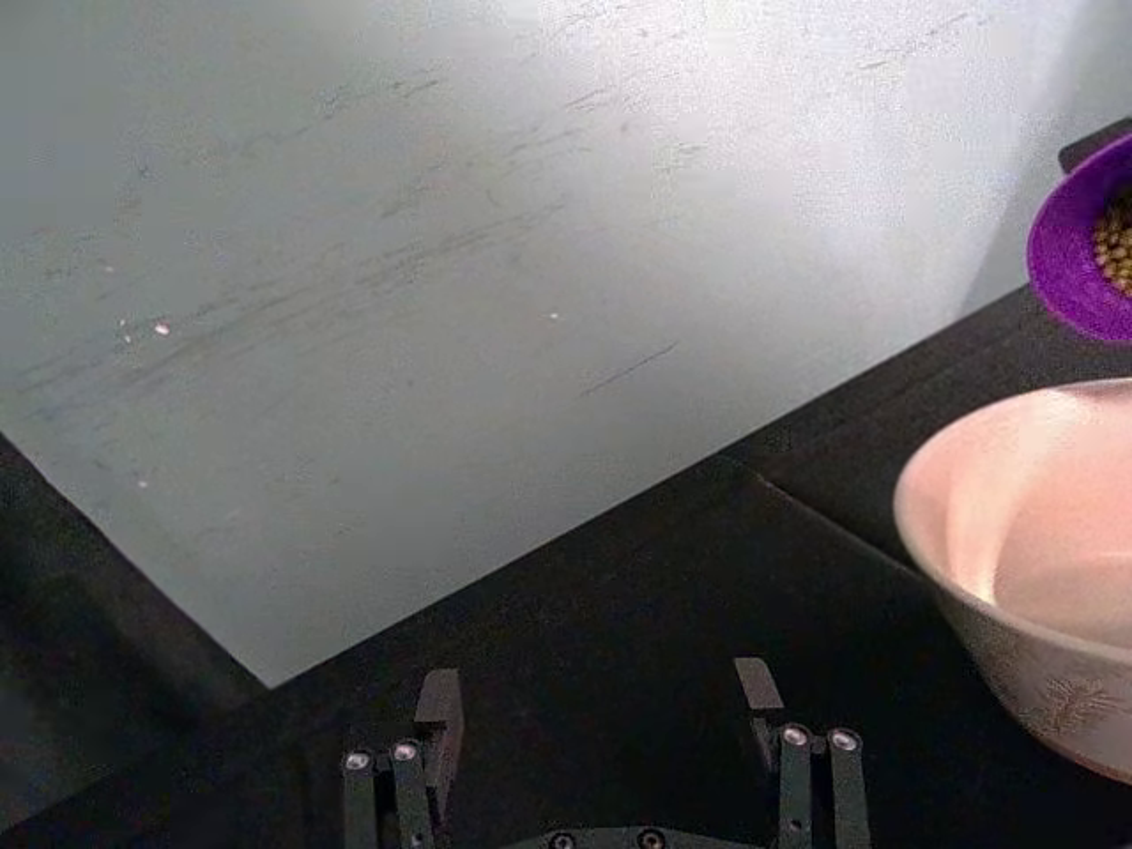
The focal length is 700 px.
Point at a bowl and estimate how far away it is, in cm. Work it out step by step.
Location: (1067, 278)
Opposite edges: (1079, 165), (1079, 331)
Size in the image = 331 - 165 = 166 px
True size ≈ 4.7 cm
Distance from the camera = focal length * true size / size in the image = 700 * 4.7 / 166 = 19.8 cm
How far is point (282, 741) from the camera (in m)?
0.362
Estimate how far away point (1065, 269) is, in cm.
21.0
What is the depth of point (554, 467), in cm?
75.4
